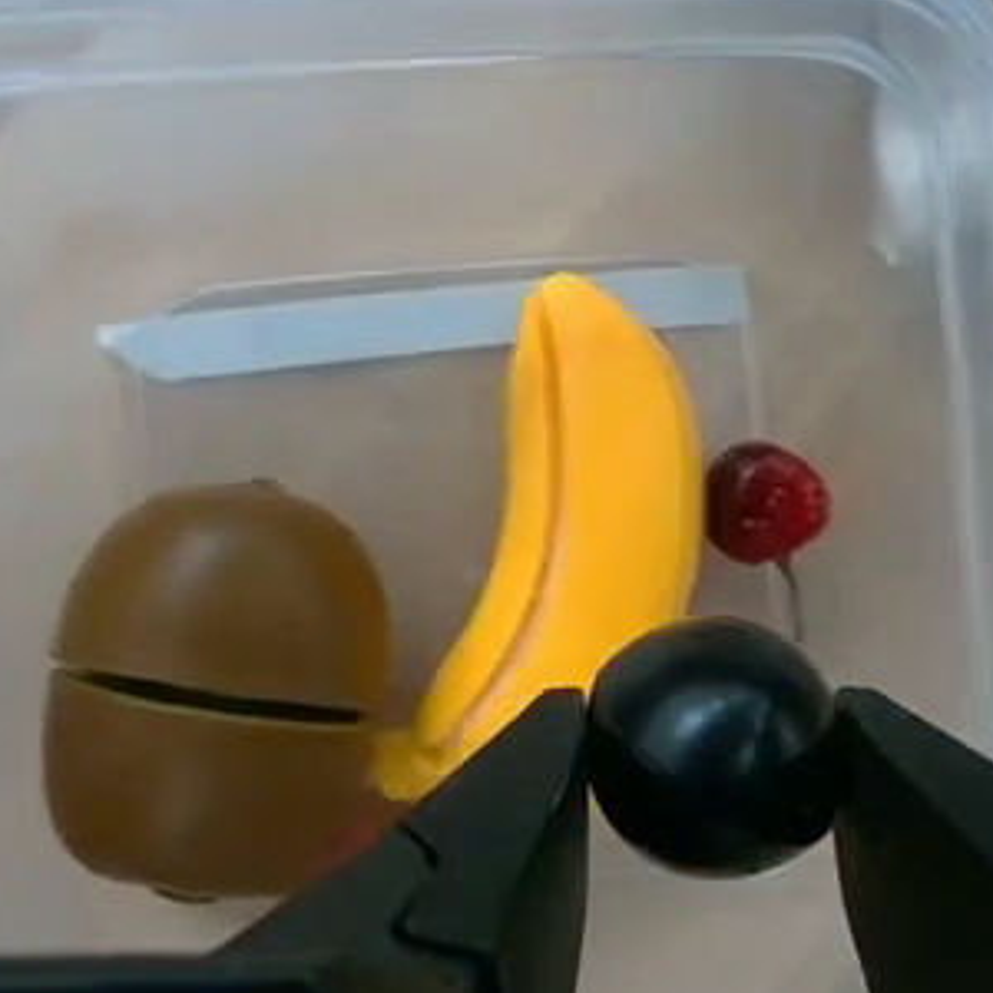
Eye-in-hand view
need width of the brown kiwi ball 4.9 cm
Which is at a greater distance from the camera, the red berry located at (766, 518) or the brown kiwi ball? the red berry
